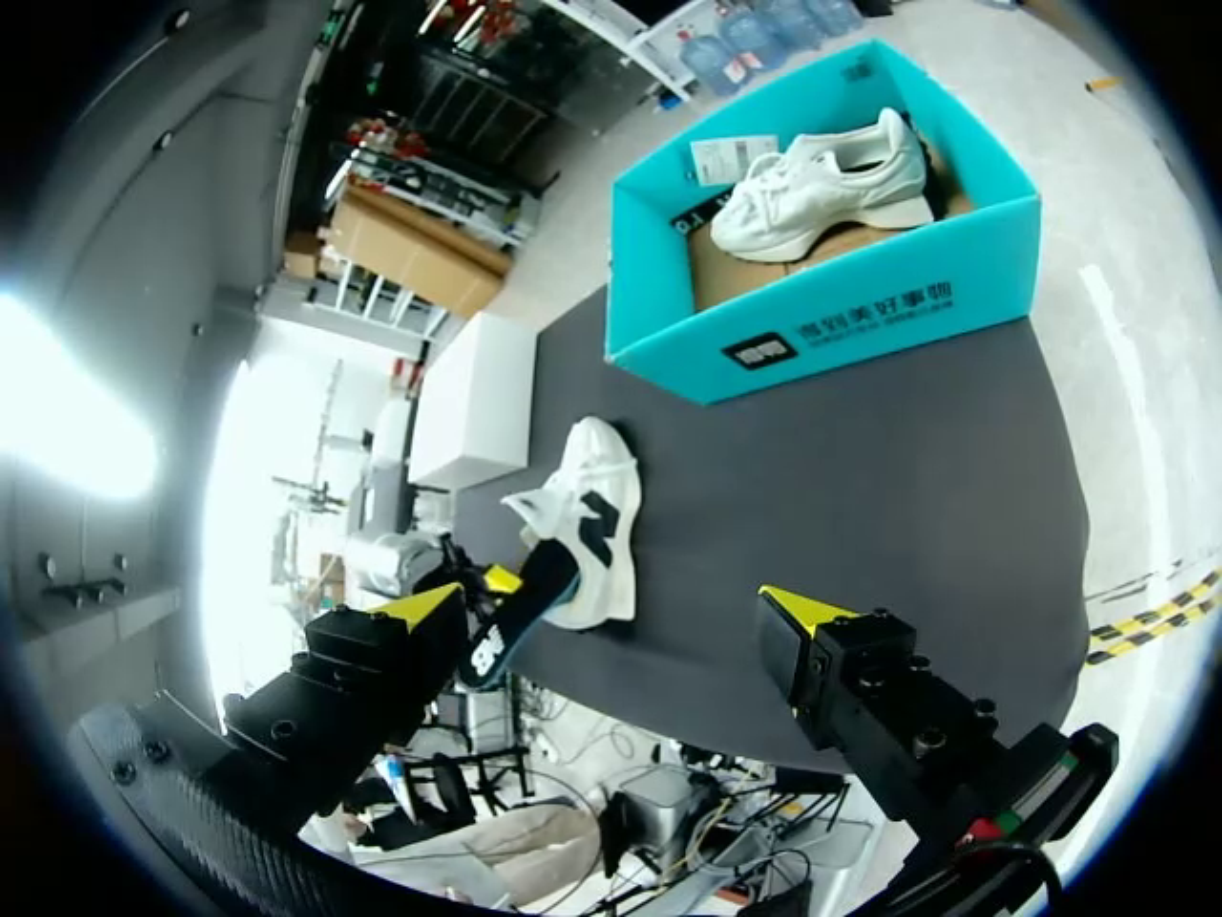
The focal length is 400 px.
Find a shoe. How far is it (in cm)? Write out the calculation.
Location: (587, 505)
Endpoints: (561, 462), (620, 619)
Size in pixels = √((620 − 561)² + (619 − 462)²) = 168 px
True size ≈ 22.1 cm
Distance from the camera = focal length × true size / size in pixels = 400 × 22.1 / 168 = 52.6 cm
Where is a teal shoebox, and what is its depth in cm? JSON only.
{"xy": [919, 277], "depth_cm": 20.8}
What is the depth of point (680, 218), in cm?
51.2
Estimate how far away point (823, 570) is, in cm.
33.1
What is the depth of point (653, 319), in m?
0.436
